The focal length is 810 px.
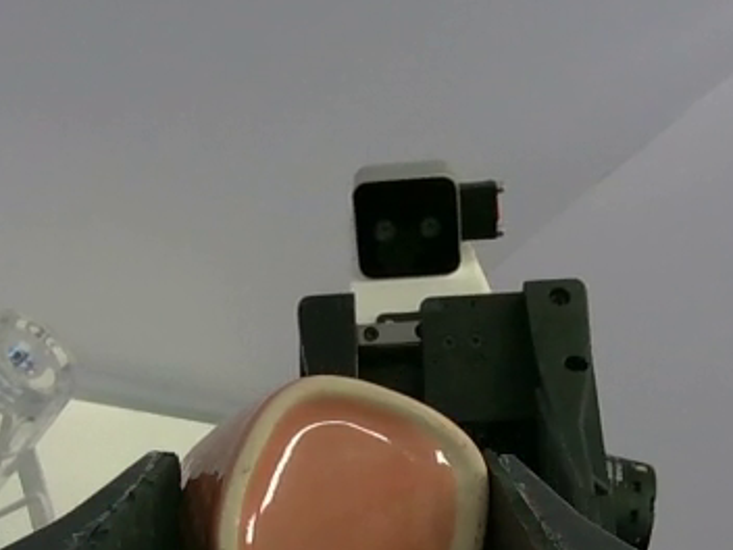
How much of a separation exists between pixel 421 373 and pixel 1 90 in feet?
1.375

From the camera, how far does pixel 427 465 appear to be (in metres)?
0.133

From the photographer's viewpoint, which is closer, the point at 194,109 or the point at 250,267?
the point at 194,109

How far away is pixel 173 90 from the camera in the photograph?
635mm

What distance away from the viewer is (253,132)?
0.701 meters

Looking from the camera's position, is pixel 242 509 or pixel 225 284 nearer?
pixel 242 509

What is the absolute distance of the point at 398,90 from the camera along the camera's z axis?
0.743m

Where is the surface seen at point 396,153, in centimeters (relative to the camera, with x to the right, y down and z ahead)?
(2.9, -11.6, 80.5)

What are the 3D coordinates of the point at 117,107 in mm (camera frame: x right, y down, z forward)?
(-185, -123, 621)

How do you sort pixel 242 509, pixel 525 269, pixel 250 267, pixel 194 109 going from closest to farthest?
pixel 242 509
pixel 194 109
pixel 250 267
pixel 525 269

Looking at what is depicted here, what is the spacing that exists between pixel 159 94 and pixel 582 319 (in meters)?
0.445

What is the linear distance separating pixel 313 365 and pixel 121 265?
0.513m

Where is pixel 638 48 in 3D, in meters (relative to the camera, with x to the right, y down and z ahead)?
(0.276, -0.227, 0.850)

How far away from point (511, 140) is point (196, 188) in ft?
1.119

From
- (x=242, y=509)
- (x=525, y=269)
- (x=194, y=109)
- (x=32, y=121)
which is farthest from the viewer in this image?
(x=525, y=269)

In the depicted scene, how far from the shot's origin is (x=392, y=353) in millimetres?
295

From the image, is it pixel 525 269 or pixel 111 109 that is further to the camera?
pixel 525 269

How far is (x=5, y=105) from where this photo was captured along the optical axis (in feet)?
1.898

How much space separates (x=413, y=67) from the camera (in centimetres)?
73.2

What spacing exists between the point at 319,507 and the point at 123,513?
31 mm

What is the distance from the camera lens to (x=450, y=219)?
1.024 ft

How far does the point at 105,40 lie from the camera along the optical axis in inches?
22.75

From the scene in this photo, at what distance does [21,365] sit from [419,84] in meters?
0.504
